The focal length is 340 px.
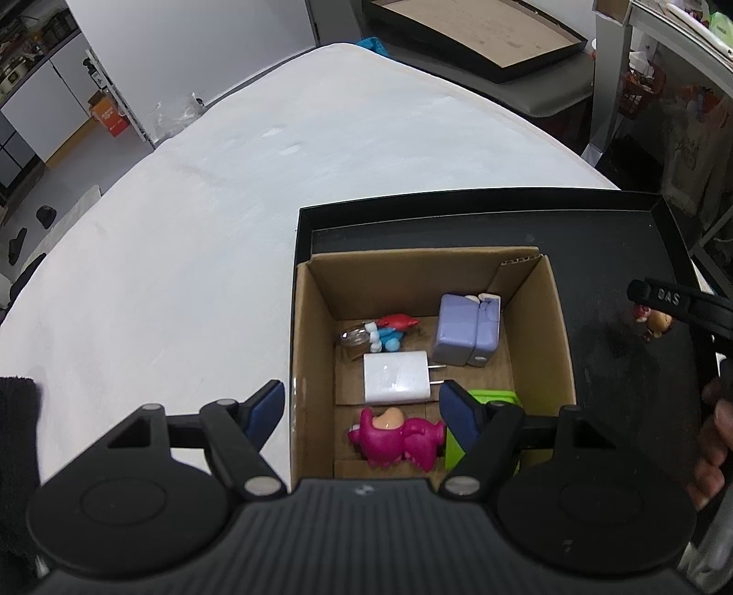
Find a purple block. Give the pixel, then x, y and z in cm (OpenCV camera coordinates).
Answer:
(465,330), at (7.0, 1.7, 22.3)

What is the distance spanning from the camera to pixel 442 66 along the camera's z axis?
489 mm

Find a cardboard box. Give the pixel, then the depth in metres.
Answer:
(536, 330), 0.200 metres

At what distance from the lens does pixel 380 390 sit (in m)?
0.230

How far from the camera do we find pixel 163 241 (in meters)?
0.375

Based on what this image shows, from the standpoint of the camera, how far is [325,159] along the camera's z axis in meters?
0.388

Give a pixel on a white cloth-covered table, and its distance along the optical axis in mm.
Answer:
(183,220), 384 mm

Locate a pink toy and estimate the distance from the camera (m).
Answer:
(396, 440), 0.215 m

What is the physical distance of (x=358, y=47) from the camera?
492mm

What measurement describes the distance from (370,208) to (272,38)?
1456mm

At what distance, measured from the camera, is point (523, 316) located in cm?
22.1

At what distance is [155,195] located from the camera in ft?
1.370

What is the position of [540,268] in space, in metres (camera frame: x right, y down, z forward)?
(0.112, -0.022, 0.194)

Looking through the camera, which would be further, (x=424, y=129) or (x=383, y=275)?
(x=424, y=129)

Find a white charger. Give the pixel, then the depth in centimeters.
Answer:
(396,378), 23.2 centimeters

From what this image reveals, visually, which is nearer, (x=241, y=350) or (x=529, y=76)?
(x=241, y=350)

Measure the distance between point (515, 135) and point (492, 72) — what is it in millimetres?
176

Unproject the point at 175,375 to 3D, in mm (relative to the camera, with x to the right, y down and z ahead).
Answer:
(-186, 70, 298)

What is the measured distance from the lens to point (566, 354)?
164mm

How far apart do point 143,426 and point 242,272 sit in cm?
27.4

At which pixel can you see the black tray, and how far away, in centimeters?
(619,229), 28.9 centimeters

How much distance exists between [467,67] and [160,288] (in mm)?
578
